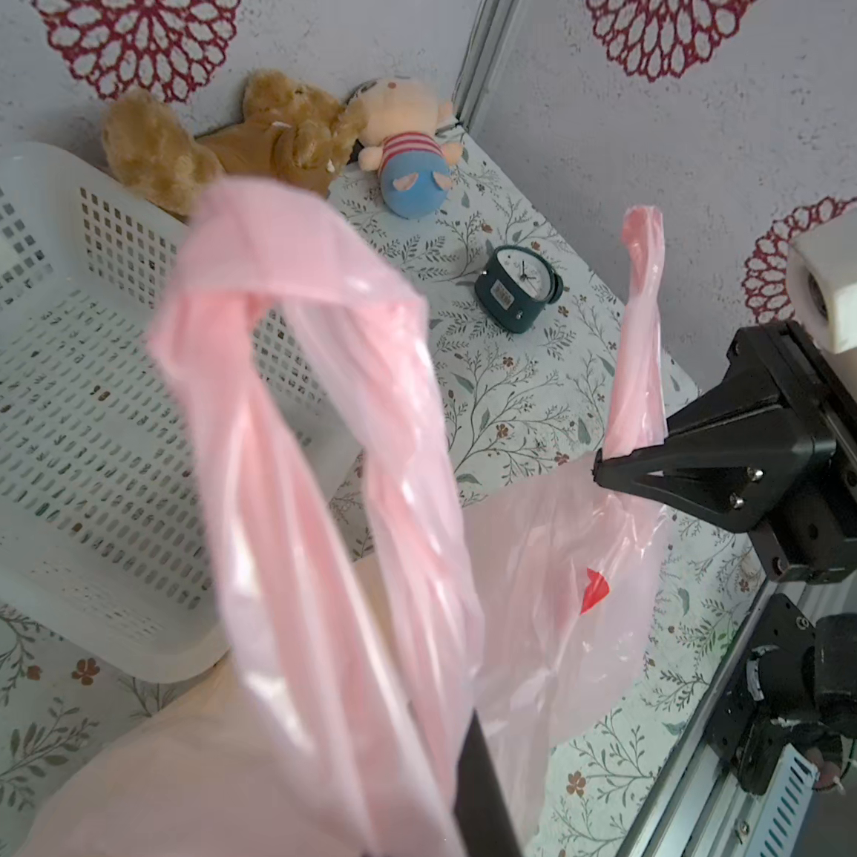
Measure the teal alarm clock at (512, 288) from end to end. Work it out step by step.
Actual size ≈ 9.5 cm
Opposite edges: (488, 313), (543, 257)
Apparent size = √((543 − 488)² + (313 − 257)²) = 78 px
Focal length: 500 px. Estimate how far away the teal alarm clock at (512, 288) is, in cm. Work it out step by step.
Depth = focal length × actual size ÷ apparent size = 500 × 9.5 ÷ 78 = 60.9 cm
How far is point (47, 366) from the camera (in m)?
0.423
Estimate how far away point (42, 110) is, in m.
0.406
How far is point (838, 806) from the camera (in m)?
0.495
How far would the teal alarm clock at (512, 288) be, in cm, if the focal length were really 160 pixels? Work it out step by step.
Depth = focal length × actual size ÷ apparent size = 160 × 9.5 ÷ 78 = 19.5 cm
